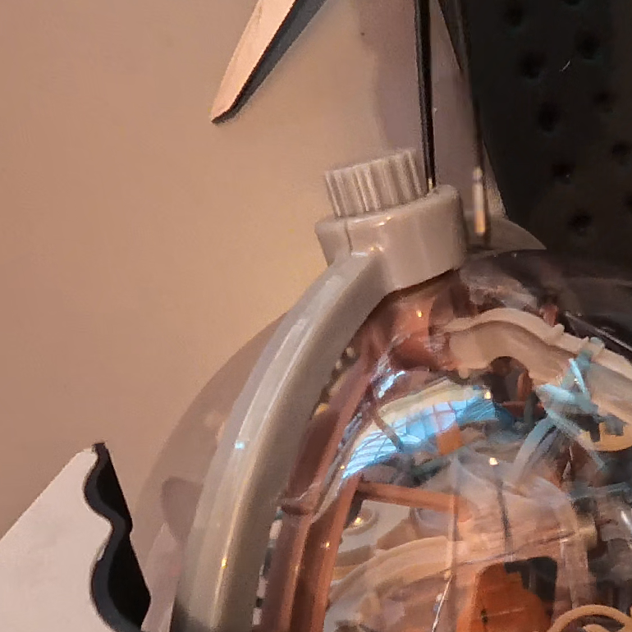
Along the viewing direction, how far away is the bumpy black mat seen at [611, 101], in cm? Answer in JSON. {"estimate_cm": 27.2}
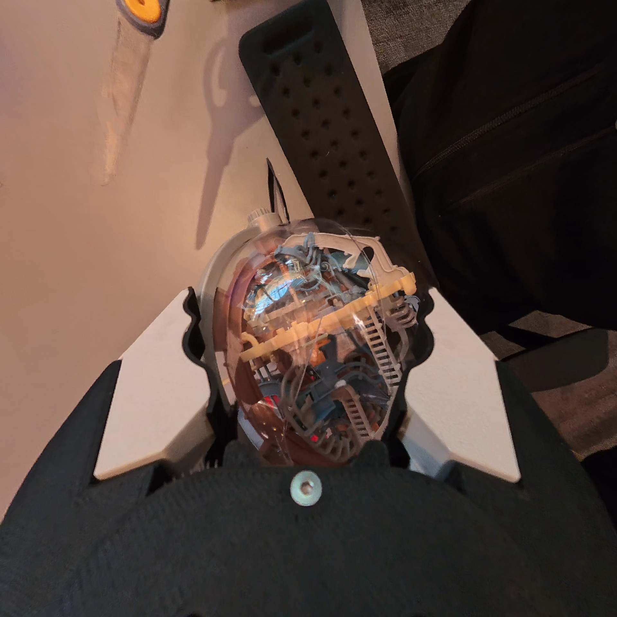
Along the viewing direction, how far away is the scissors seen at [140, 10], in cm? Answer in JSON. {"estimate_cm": 13.6}
